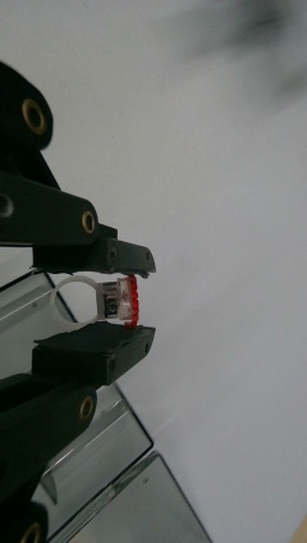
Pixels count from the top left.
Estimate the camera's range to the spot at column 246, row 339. approx. 243 millimeters
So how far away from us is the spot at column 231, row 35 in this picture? approx. 277 millimeters
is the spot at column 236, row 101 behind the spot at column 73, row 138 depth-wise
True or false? true
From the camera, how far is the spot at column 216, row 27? approx. 272 millimeters
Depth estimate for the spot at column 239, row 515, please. approx. 221 millimeters
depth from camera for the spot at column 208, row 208 approx. 244 millimeters
